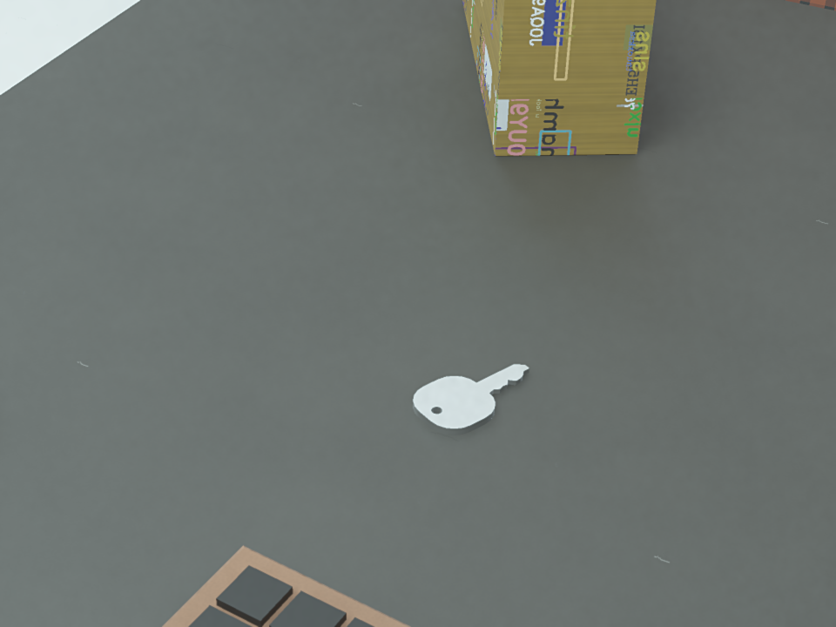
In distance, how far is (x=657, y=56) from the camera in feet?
2.53

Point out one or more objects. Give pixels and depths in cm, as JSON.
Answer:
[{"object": "key", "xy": [462, 401], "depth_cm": 54.3}]

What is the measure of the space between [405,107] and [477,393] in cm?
21.7

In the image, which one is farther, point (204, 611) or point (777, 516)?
point (777, 516)

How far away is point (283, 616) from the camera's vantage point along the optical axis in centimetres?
44.1

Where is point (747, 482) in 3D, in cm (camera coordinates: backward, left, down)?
(-51.7, -11.1, 5.7)

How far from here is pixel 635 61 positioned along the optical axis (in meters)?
0.66

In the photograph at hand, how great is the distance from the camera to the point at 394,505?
504mm

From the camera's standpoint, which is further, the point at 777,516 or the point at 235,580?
the point at 777,516

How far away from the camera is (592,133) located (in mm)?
682

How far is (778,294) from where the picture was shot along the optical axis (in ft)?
1.99

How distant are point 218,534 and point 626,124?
0.29 metres

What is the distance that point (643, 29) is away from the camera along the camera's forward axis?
2.143 feet

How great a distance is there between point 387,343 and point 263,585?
146mm

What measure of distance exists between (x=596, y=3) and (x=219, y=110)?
0.611 ft

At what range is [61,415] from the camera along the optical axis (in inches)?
21.11

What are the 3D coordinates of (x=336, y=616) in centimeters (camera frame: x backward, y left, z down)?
(-44.2, 2.4, 8.7)

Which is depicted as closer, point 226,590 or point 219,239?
point 226,590
